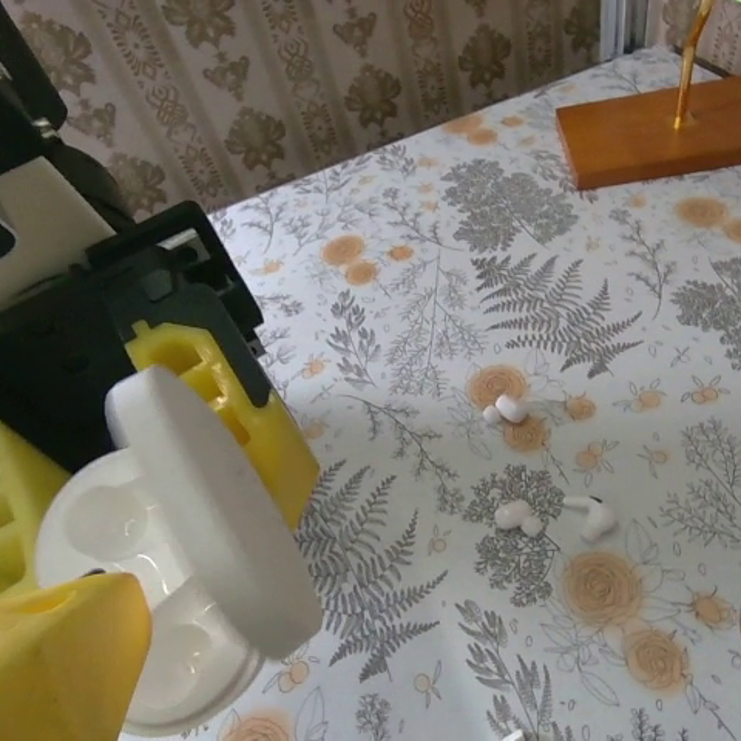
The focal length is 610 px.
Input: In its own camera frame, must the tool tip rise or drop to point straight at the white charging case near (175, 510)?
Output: up
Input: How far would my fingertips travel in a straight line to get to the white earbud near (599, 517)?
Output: ~0.257 m
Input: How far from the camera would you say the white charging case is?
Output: ~0.096 m
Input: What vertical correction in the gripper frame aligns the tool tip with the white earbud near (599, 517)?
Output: down by 0.142 m
